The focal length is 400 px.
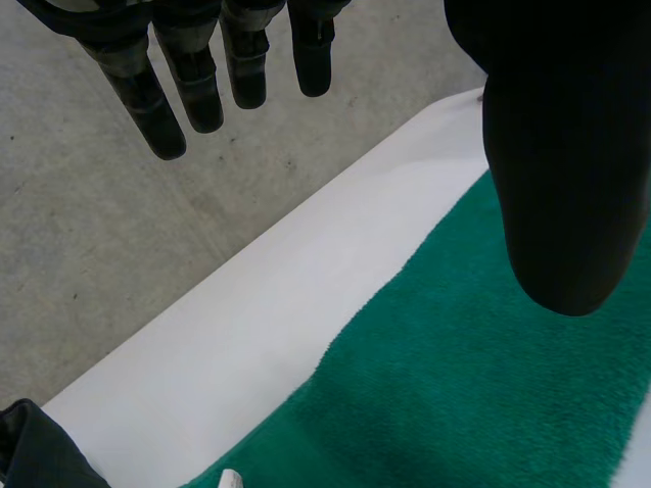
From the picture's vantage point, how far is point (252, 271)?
1.967 feet

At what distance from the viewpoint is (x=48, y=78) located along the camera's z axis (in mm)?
546

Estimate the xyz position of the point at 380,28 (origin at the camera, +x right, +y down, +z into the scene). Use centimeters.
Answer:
(12.0, -47.2, 87.4)

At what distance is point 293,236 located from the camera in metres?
0.64

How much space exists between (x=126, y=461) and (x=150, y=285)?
0.34 metres

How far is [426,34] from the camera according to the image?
3.127ft

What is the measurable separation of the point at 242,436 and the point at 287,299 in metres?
0.18

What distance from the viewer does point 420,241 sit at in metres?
0.43

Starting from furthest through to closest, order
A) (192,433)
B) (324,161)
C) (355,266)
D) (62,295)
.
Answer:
(324,161), (62,295), (355,266), (192,433)

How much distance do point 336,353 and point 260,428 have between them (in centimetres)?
8.1

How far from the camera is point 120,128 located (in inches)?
23.64

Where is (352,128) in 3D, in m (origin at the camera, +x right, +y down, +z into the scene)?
(0.056, -0.245, 0.850)

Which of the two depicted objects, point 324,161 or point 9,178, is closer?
point 9,178

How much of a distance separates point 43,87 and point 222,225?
0.32 m

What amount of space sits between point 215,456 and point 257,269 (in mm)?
321

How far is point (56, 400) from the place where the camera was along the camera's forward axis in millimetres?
555

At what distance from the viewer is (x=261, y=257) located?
0.63m

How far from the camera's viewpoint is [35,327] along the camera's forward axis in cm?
55.5

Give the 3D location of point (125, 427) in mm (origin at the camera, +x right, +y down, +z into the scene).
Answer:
(-202, 185, 400)

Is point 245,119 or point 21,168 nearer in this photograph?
point 21,168

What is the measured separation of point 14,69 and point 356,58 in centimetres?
59.2

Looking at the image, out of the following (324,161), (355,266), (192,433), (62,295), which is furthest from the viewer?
(324,161)
